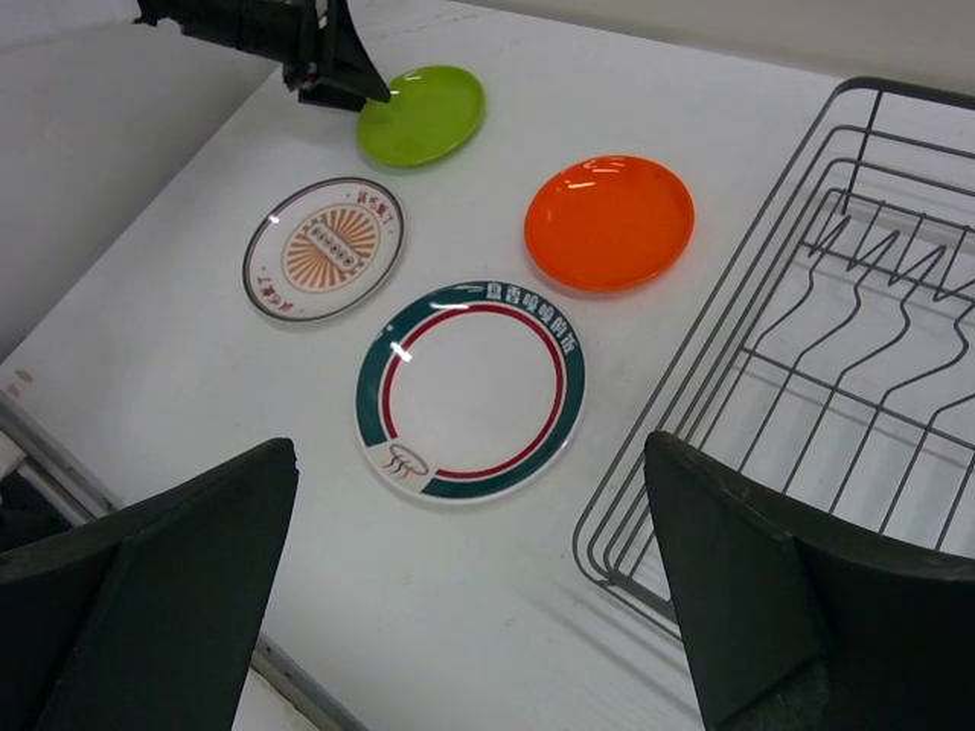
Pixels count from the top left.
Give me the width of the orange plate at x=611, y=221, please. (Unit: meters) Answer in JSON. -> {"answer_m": 0.149}
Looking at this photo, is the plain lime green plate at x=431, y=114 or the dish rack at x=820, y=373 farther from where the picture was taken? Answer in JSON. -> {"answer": "plain lime green plate"}
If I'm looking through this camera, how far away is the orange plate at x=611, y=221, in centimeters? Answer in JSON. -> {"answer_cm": 55.3}
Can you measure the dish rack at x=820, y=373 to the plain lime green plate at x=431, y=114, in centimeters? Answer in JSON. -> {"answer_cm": 48.4}
